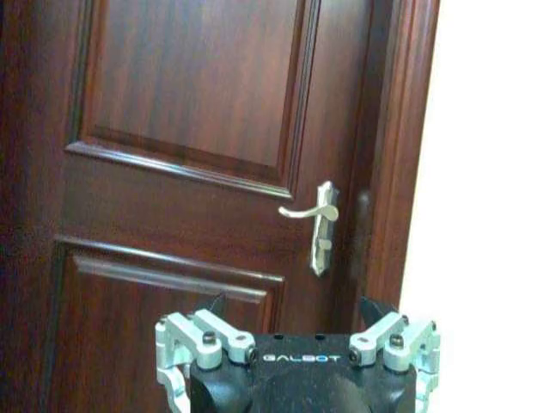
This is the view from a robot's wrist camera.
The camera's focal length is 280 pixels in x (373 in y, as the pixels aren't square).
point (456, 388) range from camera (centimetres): 53.9
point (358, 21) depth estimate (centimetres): 58.5
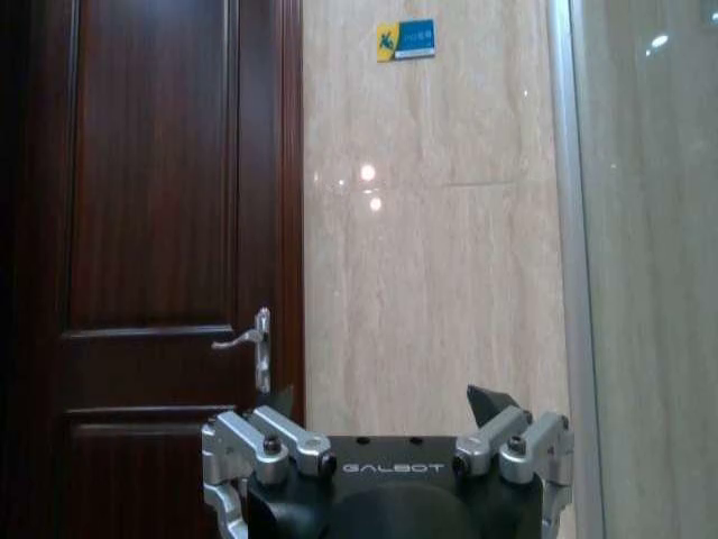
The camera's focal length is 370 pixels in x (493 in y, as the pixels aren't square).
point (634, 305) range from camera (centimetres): 63.1
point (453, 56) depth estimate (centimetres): 74.1
